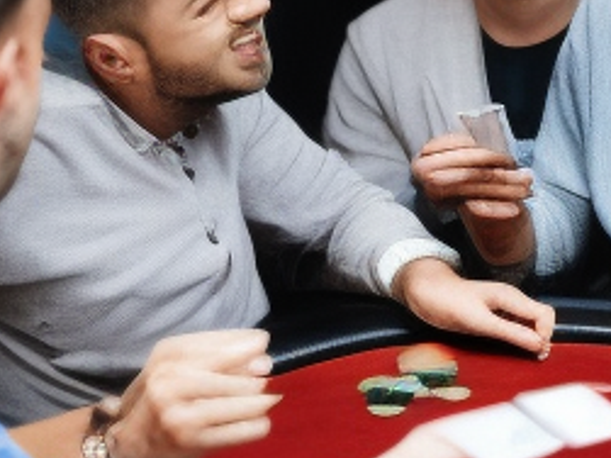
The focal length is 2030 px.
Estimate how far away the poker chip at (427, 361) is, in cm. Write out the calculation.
Endpoints: (397, 361), (457, 362)
Physical span ≈ 7.5 cm
Span in the image = √((457 - 397)² + (362 - 361)²) = 60 px
Depth = focal length × physical span / span in the image = 2030 × 7.5 / 60 = 253.8 cm
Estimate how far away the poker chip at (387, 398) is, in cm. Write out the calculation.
Endpoints: (358, 387), (423, 387)
Physical span ≈ 7.5 cm
Span in the image = 423 - 358 = 65 px
Depth = focal length × physical span / span in the image = 2030 × 7.5 / 65 = 234.2 cm
